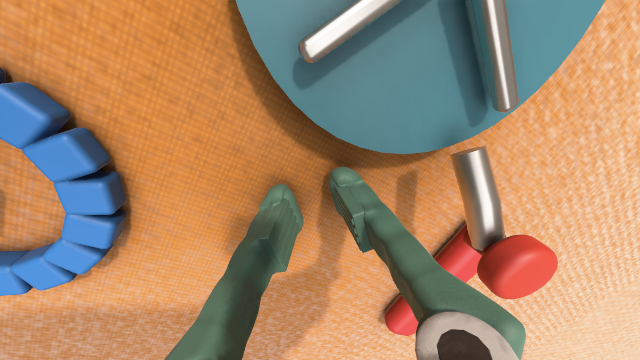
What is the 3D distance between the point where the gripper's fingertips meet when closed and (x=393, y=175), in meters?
0.05

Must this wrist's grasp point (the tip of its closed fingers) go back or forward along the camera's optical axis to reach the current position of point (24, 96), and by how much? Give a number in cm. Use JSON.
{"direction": "back", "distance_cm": 4.9}

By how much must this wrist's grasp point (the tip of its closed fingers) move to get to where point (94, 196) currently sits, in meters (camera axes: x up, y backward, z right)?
(0.003, 0.032, -0.096)

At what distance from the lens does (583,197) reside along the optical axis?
0.19 m

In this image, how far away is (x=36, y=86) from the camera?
0.09m

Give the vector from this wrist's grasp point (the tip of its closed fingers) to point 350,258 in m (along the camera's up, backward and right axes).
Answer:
(-0.046, -0.035, 0.025)

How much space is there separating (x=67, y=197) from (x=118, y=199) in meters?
0.02

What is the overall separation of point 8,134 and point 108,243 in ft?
0.19

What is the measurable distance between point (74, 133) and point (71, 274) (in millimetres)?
79

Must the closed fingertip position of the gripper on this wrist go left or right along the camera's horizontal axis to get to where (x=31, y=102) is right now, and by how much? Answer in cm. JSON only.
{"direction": "left", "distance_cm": 10.3}

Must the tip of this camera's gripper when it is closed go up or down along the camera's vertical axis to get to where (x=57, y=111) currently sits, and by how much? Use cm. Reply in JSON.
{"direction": "up", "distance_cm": 3.7}

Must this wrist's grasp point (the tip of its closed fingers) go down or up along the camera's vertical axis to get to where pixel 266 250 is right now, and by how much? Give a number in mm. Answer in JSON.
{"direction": "down", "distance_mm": 20}

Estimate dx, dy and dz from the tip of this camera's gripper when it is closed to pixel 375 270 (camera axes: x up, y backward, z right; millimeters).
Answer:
(-59, -47, 45)

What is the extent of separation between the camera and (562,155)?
0.533 feet

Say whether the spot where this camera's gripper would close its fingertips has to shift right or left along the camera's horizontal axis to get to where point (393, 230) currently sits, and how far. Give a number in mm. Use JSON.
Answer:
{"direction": "right", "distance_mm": 29}

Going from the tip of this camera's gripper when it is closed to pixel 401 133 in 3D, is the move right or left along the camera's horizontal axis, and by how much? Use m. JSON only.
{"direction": "right", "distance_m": 0.040}

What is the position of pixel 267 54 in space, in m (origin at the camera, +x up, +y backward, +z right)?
(0.045, -0.084, -0.019)

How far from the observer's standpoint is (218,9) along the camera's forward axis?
0.09 metres

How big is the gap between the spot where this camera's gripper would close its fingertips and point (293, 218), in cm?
1.8

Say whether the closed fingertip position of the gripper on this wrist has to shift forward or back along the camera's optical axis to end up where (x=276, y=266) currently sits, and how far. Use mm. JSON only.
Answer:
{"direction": "back", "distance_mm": 29}
